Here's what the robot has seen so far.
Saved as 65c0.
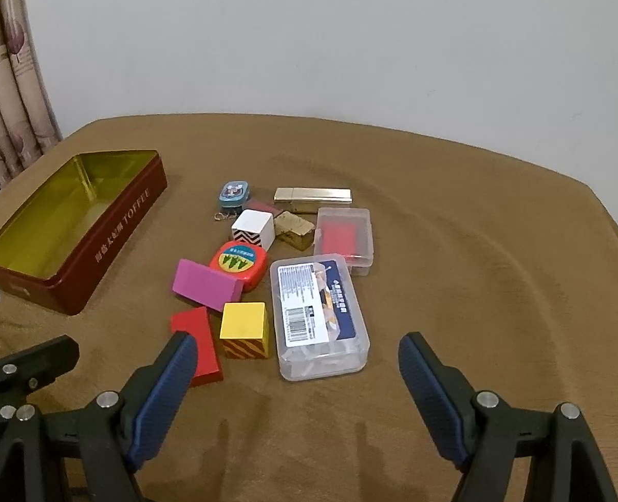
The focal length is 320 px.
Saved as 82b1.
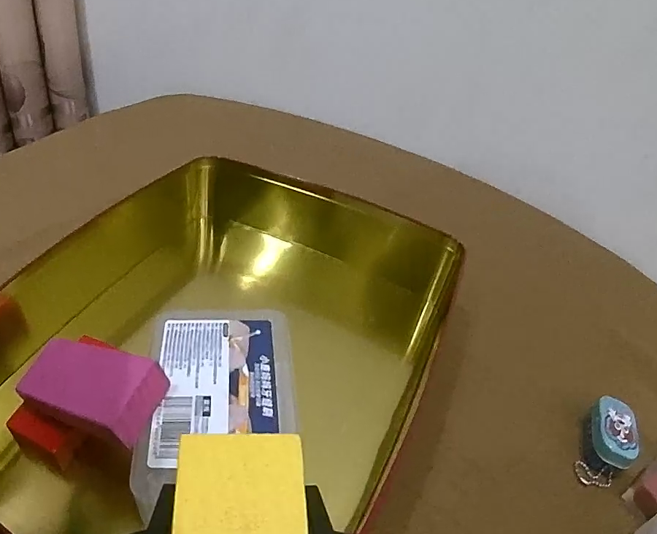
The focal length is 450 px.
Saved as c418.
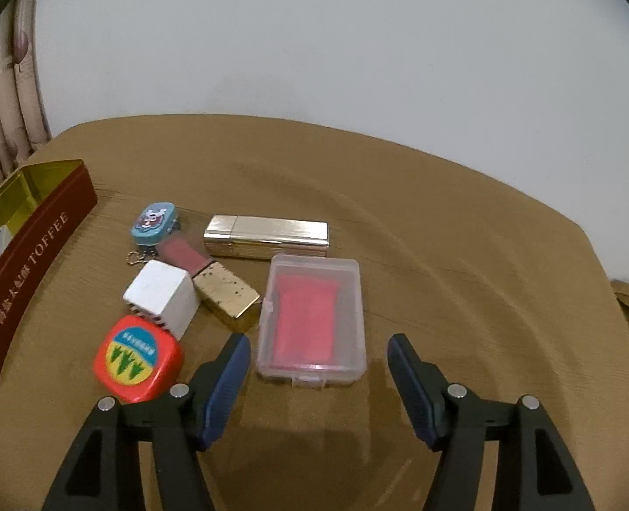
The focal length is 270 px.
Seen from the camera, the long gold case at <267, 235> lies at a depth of 0.168 meters.
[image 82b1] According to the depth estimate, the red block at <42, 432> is 0.139 meters from the camera.
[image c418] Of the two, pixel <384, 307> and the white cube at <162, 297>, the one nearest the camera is the white cube at <162, 297>.
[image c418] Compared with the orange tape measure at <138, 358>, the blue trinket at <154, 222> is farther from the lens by 0.061 meters.
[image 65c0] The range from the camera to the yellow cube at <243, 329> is 0.193 meters.
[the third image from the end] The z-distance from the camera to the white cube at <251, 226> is 0.260 meters.
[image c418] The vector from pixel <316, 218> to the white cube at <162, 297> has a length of 0.133 meters.
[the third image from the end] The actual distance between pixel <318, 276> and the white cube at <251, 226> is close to 0.077 meters.
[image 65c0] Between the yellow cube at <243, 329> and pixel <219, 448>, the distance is 0.081 meters.
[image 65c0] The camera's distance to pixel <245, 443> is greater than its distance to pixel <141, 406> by 0.103 meters.
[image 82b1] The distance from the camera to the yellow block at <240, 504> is 0.084 meters.
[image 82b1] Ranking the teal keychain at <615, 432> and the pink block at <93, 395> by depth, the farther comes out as the teal keychain.
